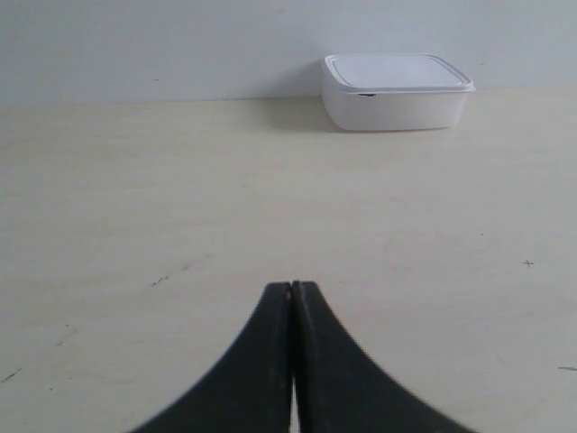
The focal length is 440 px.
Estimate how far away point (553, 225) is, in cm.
43.9
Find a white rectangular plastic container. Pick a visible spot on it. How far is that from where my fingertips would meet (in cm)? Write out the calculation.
Where the fingertips would meet: pixel (292, 314), depth ≈ 12.0 cm
White rectangular plastic container: pixel (373, 92), depth ≈ 54.7 cm
Forward = object depth − fingertip depth = 54.7 − 12.0 = 42.7 cm
Right of the fingertips ≈ 10.5 cm
Down from the fingertips ≈ -16.0 cm
Distance = √(forward² + right² + down²) = √(42.7² + 10.5² + (-16.0)²) = 46.8 cm
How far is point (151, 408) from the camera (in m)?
0.275
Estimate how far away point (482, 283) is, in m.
0.371
